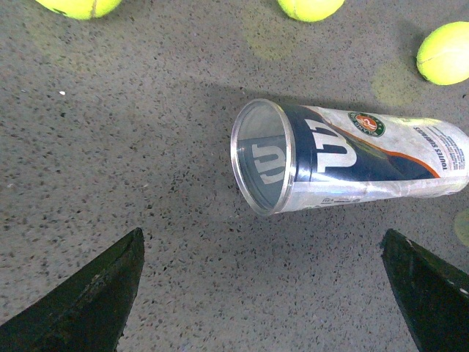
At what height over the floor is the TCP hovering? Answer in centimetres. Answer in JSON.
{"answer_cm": 10.3}
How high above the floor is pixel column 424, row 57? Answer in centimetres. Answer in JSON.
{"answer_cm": 1.8}
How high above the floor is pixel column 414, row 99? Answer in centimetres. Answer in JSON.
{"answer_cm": 0.0}
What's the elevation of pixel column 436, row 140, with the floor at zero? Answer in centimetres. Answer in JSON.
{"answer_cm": 6.6}
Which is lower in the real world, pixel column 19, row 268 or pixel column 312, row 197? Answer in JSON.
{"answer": "pixel column 19, row 268"}
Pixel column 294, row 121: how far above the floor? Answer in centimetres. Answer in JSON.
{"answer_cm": 6.7}
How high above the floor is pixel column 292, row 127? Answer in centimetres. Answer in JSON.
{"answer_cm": 6.9}
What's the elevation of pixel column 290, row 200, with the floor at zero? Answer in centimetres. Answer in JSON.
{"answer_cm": 6.0}
